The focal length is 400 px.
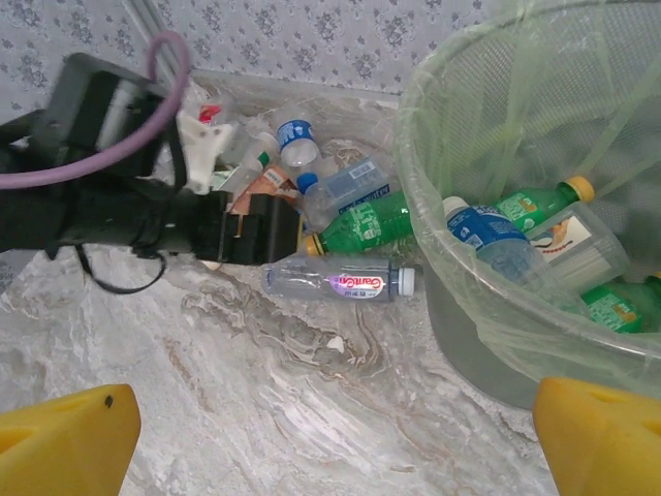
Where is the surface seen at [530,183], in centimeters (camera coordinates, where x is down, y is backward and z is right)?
(-6.7, -41.0, 20.3)

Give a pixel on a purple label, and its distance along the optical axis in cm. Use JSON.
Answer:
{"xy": [341, 282], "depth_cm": 46.3}

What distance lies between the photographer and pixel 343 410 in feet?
1.444

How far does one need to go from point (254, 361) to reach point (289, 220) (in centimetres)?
21.1

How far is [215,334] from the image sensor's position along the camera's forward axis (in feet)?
1.693

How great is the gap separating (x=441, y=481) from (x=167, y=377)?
1.100 feet

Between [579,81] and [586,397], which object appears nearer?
[586,397]

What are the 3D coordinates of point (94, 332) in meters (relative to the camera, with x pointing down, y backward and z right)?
(0.115, -0.551, -0.327)

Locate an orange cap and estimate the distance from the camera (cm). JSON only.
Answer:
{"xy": [313, 245], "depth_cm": 50.6}

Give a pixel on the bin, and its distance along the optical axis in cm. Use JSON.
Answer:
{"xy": [484, 341], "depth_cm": 23.8}

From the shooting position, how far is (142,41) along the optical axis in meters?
0.785

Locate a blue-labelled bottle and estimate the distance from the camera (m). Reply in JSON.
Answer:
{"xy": [484, 234], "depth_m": 0.308}

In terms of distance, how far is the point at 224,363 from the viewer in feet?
1.618

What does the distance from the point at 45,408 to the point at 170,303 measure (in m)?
0.504

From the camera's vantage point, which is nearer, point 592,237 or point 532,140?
point 592,237

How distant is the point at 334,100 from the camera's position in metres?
0.702

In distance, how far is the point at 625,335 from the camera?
16.7 centimetres

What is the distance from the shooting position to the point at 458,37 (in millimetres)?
280

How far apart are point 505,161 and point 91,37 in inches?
28.37

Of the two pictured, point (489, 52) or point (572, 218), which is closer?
point (489, 52)

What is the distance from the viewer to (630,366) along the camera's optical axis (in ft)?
0.547
